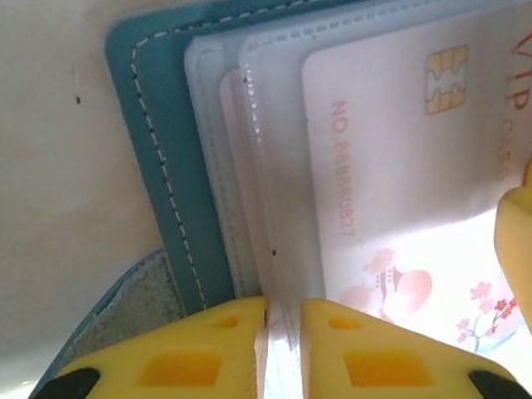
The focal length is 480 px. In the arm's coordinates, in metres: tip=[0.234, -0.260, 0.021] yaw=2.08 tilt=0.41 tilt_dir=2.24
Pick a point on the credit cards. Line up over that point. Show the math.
Credit cards: pixel (422, 152)
Where the gripper would land: (280, 315)
Offset right in the picture ~ 0.028 m
Offset up in the picture ~ 0.031 m
Picture right, in the arm's axes = (cos(yaw), sin(yaw)) = (cos(2.08), sin(2.08)) = (-0.487, 0.873)
Picture up, in the arm's axes = (-sin(yaw), cos(yaw)) = (-0.873, -0.487)
Move = offset right * picture right + offset up * picture up = 0.028 * (-0.487, 0.873) + 0.031 * (-0.873, -0.487) = (-0.041, 0.009) m
Target = tip + move = (0.234, -0.260) + (-0.041, 0.009) = (0.193, -0.251) m
Length of the move = sqrt((-0.041)**2 + 0.009**2) = 0.042 m
Lined up before the move (within 0.02 m)? 0.042 >= 0.02, so no
